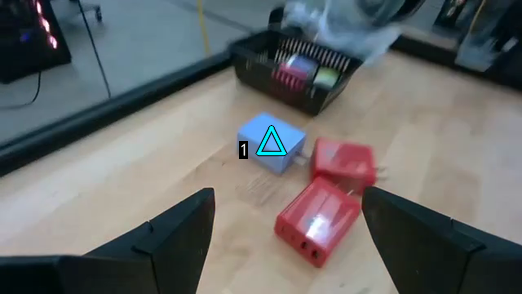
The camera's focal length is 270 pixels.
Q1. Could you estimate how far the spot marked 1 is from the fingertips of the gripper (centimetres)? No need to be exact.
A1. around 15 centimeters

